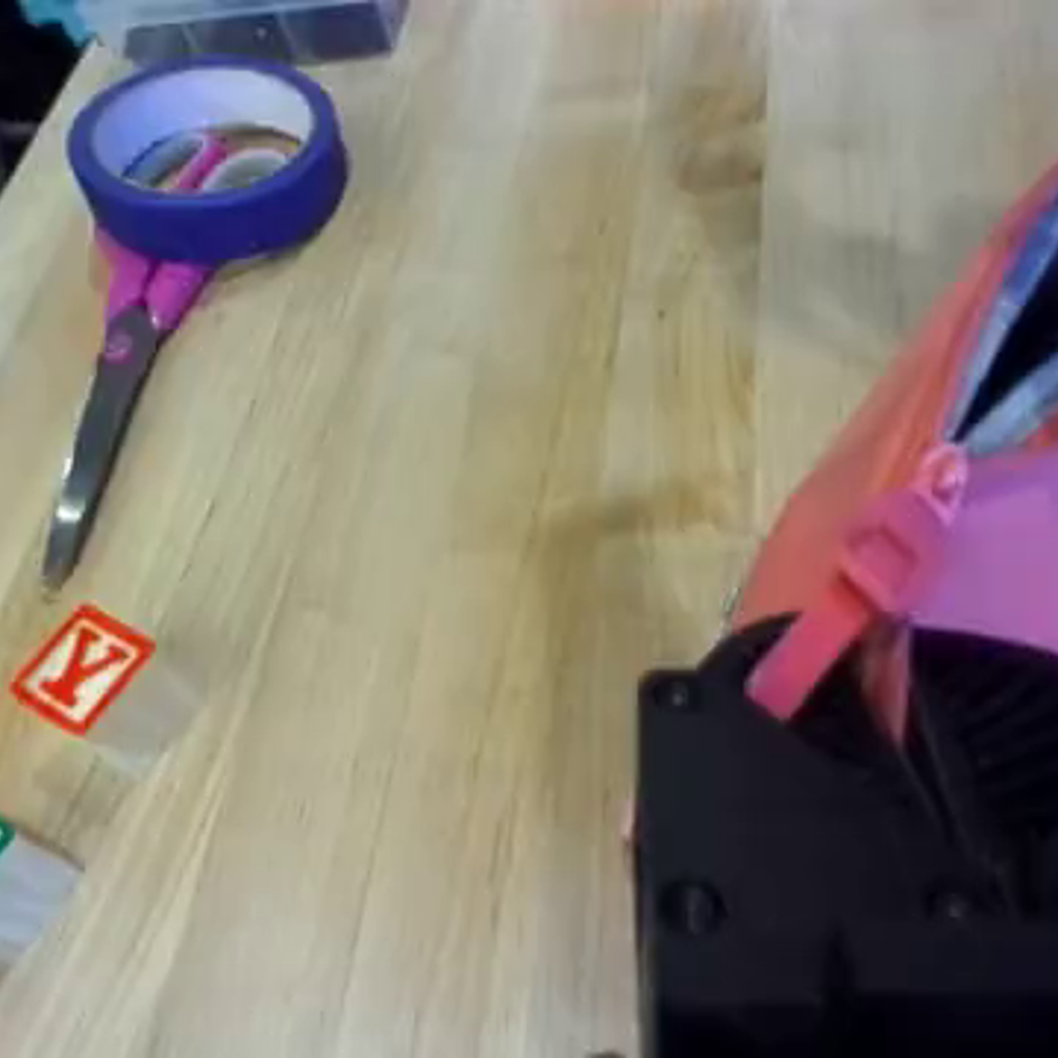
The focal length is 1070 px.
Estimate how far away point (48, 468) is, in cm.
36.2
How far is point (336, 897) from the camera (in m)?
0.27
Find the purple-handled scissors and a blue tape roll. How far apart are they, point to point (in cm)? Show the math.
Purple-handled scissors: pixel (151, 283), depth ~ 38.8 cm
Blue tape roll: pixel (186, 98), depth ~ 42.4 cm
Difference across the image ~ 8.2 cm
Depth difference = 42.4 - 38.8 = 3.6 cm
Total distance = sqrt(difference across the image**2 + depth difference**2) = sqrt(8.2**2 + 3.6**2) = 9.0 cm
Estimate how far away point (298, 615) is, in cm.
31.6
